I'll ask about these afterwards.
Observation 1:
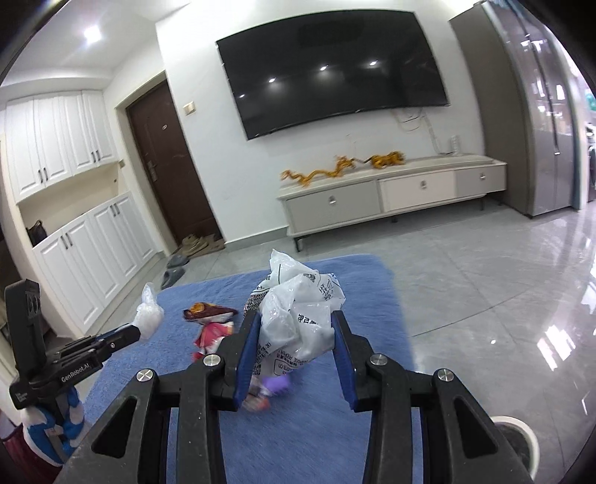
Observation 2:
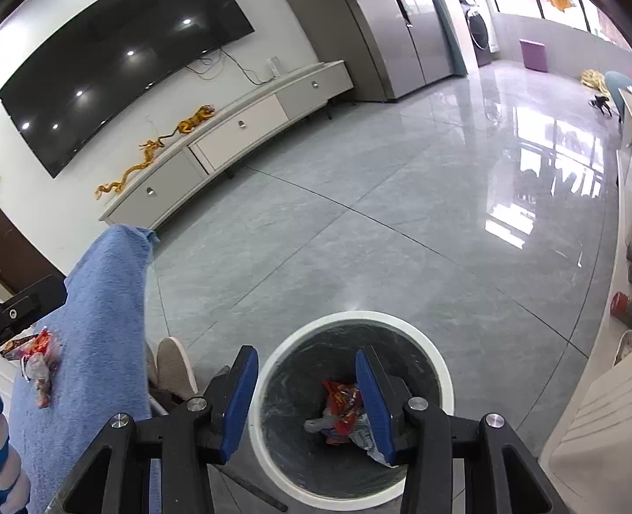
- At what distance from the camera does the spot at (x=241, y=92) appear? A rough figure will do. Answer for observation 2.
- Around 5 ft.
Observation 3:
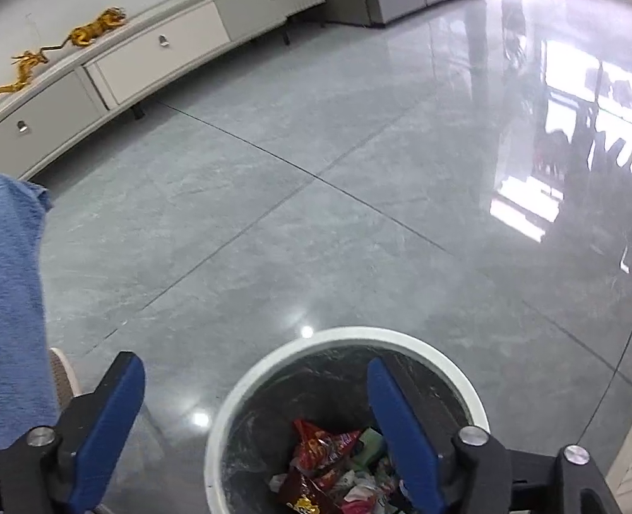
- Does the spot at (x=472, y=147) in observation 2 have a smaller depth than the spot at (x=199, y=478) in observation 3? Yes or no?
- No.
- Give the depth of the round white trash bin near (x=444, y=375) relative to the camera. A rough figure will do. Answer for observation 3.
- Around 1 ft.
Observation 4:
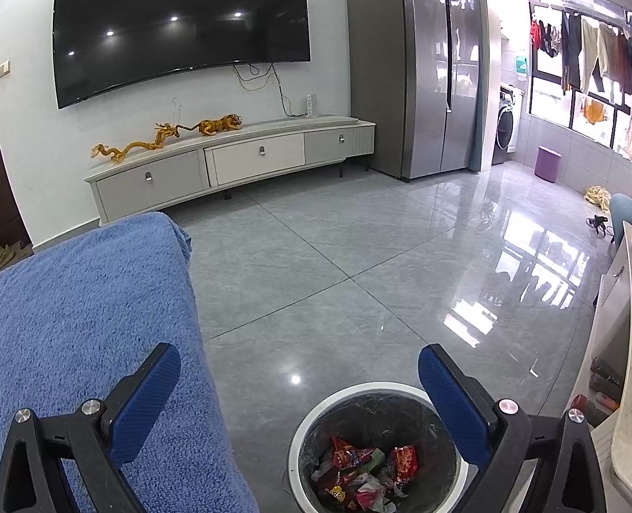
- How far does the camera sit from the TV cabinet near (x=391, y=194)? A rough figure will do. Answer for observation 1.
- Around 4 ft.
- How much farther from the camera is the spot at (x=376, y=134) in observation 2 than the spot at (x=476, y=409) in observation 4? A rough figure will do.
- 4 ft.
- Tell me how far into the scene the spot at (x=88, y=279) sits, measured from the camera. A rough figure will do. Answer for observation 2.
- Around 1 ft.
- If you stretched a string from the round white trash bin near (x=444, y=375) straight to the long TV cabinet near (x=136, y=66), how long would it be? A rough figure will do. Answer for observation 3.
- Around 5 ft.
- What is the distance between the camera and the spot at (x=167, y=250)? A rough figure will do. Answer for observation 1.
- Around 8 ft.
